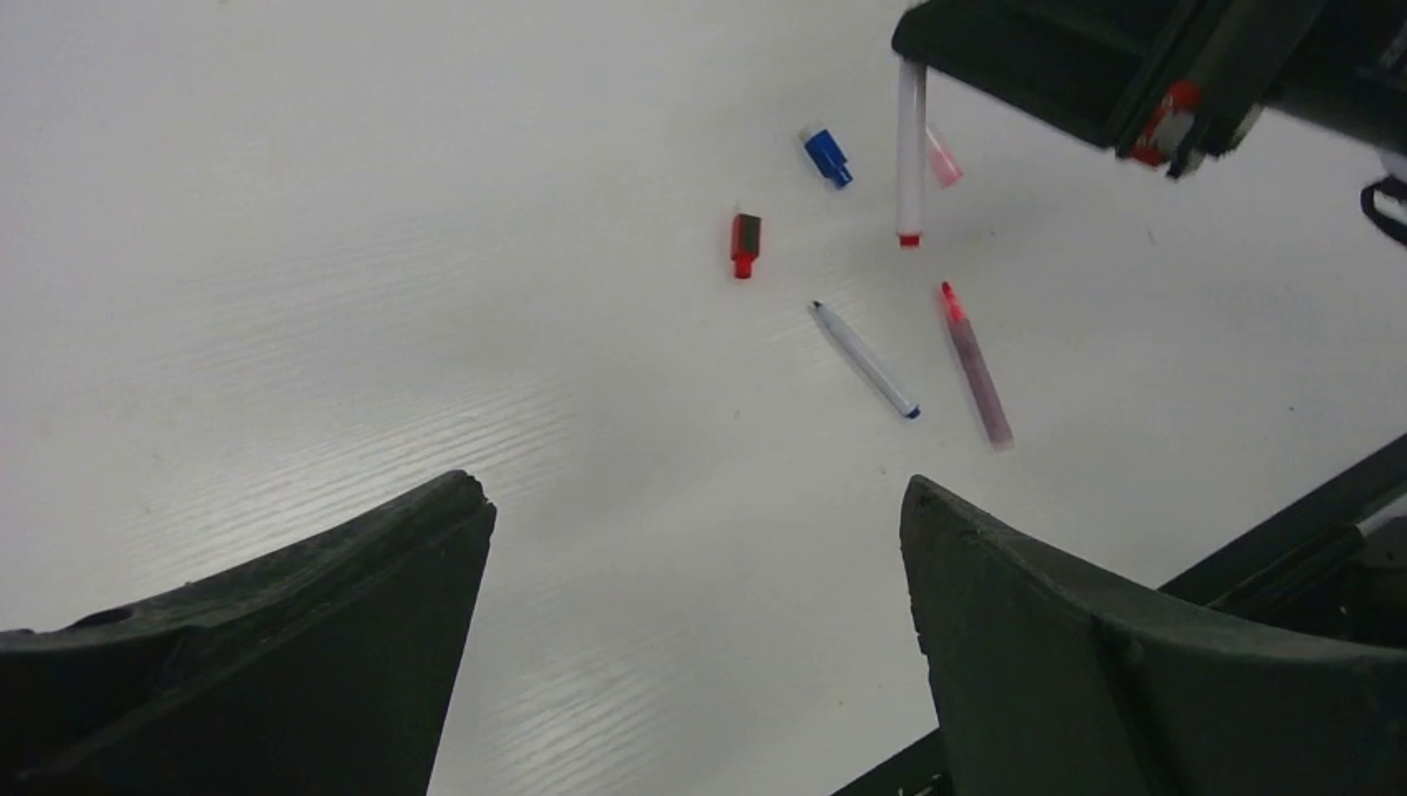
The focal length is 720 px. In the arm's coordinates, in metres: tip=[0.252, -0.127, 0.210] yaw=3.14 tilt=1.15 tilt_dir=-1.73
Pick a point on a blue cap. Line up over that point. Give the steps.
Blue cap: pixel (823, 150)
Going straight down, the gripper lands at: (564, 534)
Error right in the image ≈ 0.133 m
Error up in the image ≈ 0.219 m
Image right, in the arm's axes = (cos(yaw), sin(yaw)) = (cos(3.14), sin(3.14)) = (-1.000, 0.002)
Image up, in the arm's axes = (-sin(yaw), cos(yaw)) = (-0.002, -1.000)
Move = error right · image right + error up · image up = 0.133 · (-1.000, 0.002) + 0.219 · (-0.002, -1.000) = (-0.133, -0.219) m
Target = tip + move = (0.252, -0.127) + (-0.133, -0.219) = (0.119, -0.346) m
Length of the move = √((-0.133)² + (-0.219)²) = 0.256 m
Lined up already (within 0.02 m)? 0.256 ≥ 0.02, so no
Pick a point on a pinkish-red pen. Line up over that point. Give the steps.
Pinkish-red pen: pixel (944, 297)
Going straight down, the gripper lands at: (564, 534)
Error right in the image ≈ 0.216 m
Error up in the image ≈ 0.144 m
Image right, in the arm's axes = (cos(yaw), sin(yaw)) = (cos(3.14), sin(3.14)) = (-1.000, 0.002)
Image up, in the arm's axes = (-sin(yaw), cos(yaw)) = (-0.002, -1.000)
Move = error right · image right + error up · image up = 0.216 · (-1.000, 0.002) + 0.144 · (-0.002, -1.000) = (-0.216, -0.144) m
Target = tip + move = (0.252, -0.127) + (-0.216, -0.144) = (0.036, -0.271) m
Length of the move = √((-0.216)² + (-0.144)²) = 0.260 m
Lined up already (within 0.02 m)? 0.260 ≥ 0.02, so no
